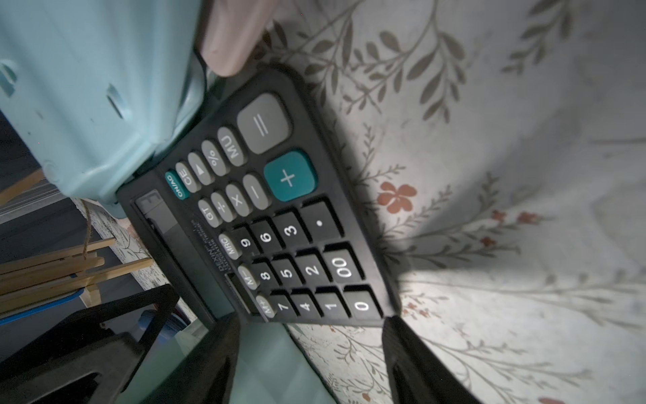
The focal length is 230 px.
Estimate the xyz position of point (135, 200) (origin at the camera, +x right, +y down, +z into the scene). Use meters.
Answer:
(-0.114, 0.001, 0.145)

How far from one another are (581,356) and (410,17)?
11.9 centimetres

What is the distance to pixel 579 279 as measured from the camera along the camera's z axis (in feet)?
0.23

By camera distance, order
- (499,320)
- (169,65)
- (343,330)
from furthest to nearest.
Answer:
(343,330), (499,320), (169,65)

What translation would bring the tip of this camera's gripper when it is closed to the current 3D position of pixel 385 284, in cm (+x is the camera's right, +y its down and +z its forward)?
(3.0, -1.6, 0.2)

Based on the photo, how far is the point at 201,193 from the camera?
127 millimetres

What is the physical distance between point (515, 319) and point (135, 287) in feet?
2.67

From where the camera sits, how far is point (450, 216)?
8.2cm

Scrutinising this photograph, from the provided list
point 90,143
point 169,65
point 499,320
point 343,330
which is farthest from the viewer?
point 343,330

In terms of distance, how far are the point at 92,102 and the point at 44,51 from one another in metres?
0.03

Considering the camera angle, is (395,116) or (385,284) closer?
(395,116)

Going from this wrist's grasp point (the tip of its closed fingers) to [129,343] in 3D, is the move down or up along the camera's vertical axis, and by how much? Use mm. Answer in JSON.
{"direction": "down", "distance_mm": 19}

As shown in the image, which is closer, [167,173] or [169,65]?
[169,65]

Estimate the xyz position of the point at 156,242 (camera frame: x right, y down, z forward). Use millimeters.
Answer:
(-105, 28, 153)

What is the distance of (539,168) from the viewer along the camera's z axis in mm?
62

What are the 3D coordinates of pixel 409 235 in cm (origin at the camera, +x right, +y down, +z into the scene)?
(4.0, 1.5, 9.5)

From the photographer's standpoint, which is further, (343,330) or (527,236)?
(343,330)

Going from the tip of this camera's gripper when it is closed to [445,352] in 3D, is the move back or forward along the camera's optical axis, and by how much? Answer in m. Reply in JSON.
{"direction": "forward", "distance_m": 0.019}

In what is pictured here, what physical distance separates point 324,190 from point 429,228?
0.142 feet

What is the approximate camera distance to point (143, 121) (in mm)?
81

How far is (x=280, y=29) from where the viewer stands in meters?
0.08

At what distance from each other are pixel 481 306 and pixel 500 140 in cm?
6.4

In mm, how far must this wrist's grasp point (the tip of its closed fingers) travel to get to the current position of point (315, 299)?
27

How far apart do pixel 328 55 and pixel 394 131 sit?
1.33 inches

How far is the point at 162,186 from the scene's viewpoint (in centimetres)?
13.8

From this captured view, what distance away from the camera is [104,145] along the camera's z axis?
0.368 ft

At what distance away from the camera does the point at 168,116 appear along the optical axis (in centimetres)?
8.3
